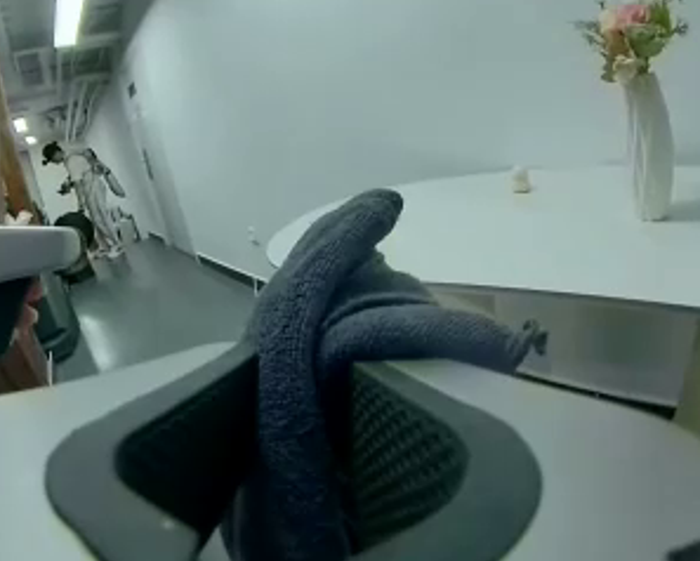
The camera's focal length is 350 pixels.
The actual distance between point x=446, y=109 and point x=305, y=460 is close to 99.9 cm.
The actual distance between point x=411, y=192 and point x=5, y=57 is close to 370.6 cm.
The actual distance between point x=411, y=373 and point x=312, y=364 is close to 2.7 cm.
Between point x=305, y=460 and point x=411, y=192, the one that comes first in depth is point x=305, y=460.
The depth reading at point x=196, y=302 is 231.3 cm.
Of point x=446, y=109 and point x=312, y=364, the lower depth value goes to point x=312, y=364.
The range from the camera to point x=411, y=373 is 9.7 cm.
